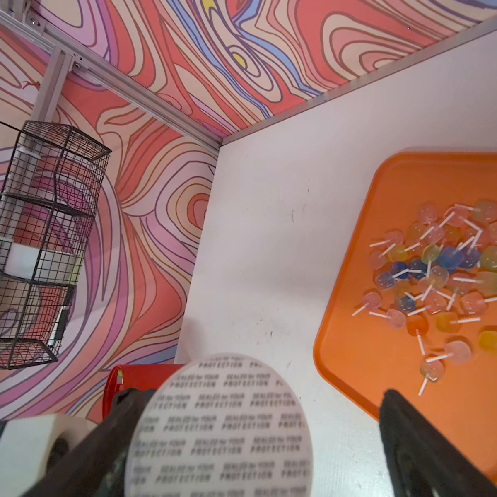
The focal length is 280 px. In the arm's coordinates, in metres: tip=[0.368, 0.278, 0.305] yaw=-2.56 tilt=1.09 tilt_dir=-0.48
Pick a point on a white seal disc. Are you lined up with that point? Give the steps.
White seal disc: at (222, 425)
Where the gripper would land if it went straight down: (267, 406)
Error right in the image ≈ 0.000 m
Error up in the image ≈ -0.004 m
Image right, in the arm's axes = (cos(yaw), sin(yaw)) = (cos(-2.56), sin(-2.56)) = (-0.836, -0.549)
Image up, in the arm's axes = (-sin(yaw), cos(yaw)) = (0.549, -0.836)
Move = error right * image right + error up * image up = 0.000 * (-0.836, -0.549) + (-0.004) * (0.549, -0.836) = (-0.002, 0.003) m
Target = tip + move = (0.368, 0.278) + (-0.002, 0.003) = (0.366, 0.281) m
Length of the move = sqrt((-0.002)^2 + 0.003^2) = 0.004 m
Lined up (within 0.02 m)? 0.004 < 0.02, so yes
